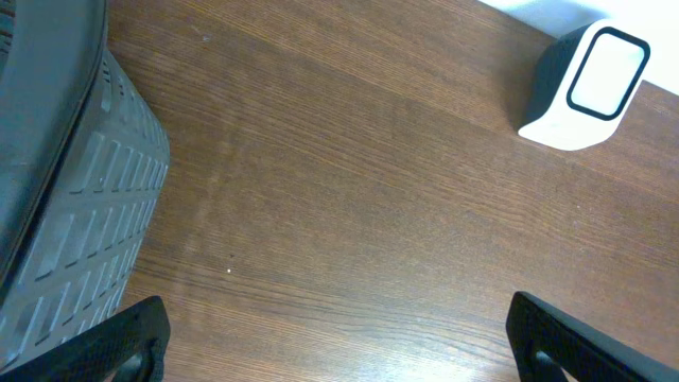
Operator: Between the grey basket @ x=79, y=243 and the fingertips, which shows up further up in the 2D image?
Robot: The grey basket @ x=79, y=243 is further up in the 2D image.
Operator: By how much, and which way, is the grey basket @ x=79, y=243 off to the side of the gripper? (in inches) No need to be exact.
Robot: 5 inches left.
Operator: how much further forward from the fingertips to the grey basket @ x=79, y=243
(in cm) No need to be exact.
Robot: 7 centimeters or so.
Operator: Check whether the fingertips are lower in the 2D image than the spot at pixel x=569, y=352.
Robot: No.
